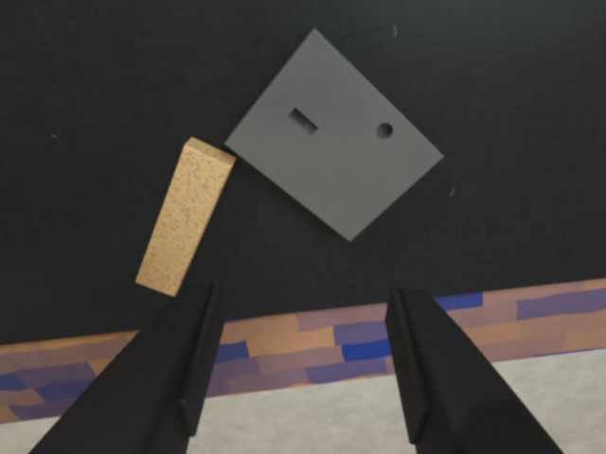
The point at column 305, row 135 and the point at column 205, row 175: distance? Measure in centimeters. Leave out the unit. 4.8
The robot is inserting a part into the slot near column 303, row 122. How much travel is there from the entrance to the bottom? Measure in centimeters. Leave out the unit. 0.4
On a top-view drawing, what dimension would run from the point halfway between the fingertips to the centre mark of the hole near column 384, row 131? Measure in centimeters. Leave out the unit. 3.7
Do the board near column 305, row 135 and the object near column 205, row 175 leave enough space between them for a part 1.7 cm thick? No
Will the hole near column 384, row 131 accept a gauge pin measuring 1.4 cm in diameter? No
